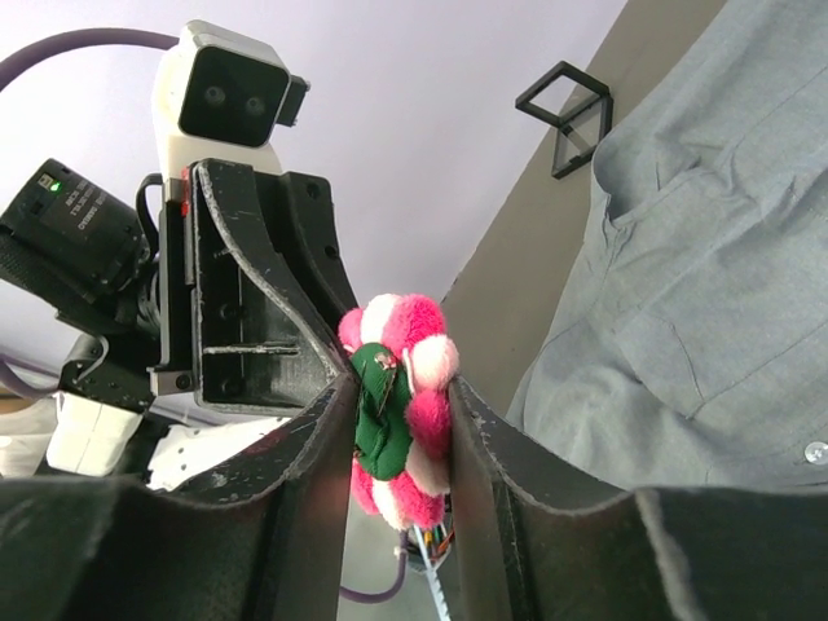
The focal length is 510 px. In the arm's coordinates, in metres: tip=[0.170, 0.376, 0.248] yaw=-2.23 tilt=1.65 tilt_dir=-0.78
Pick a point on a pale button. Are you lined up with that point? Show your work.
Pale button: pixel (818, 449)
Spot straight below the gripper: (401, 383)
Error right in the picture ≈ 0.034 m
Error up in the picture ≈ 0.041 m, after correcting for the viewing angle (in raw pixels, the point is below the landing spot)
Picture right, in the arm's axes = (cos(yaw), sin(yaw)) = (cos(-2.23), sin(-2.23)) = (-0.612, -0.790)
Picture up, in the arm's axes = (-sin(yaw), cos(yaw)) = (0.790, -0.612)
Move = error right × picture right + error up × picture up = 0.034 × (-0.612, -0.790) + 0.041 × (0.790, -0.612) = (0.012, -0.052) m
New position = tip + move = (0.170, 0.376) + (0.012, -0.052) = (0.182, 0.324) m
Distance to move = √(0.012² + (-0.052)²) = 0.053 m
Lined up (within 0.02 m)? 0.053 ≥ 0.02, so no
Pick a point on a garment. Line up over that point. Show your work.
Garment: pixel (679, 369)
Spot straight below the gripper: (401, 383)
Error right in the picture ≈ -0.002 m
Error up in the picture ≈ 0.112 m
Picture right, in the arm's axes = (cos(yaw), sin(yaw)) = (cos(-2.23), sin(-2.23)) = (-0.612, -0.790)
Picture up, in the arm's axes = (-sin(yaw), cos(yaw)) = (0.790, -0.612)
Move = error right × picture right + error up × picture up = -0.002 × (-0.612, -0.790) + 0.112 × (0.790, -0.612) = (0.090, -0.067) m
New position = tip + move = (0.170, 0.376) + (0.090, -0.067) = (0.260, 0.309) m
Distance to move = √(0.090² + (-0.067)²) = 0.112 m
Lined up already (within 0.02 m)? 0.112 ≥ 0.02, so no
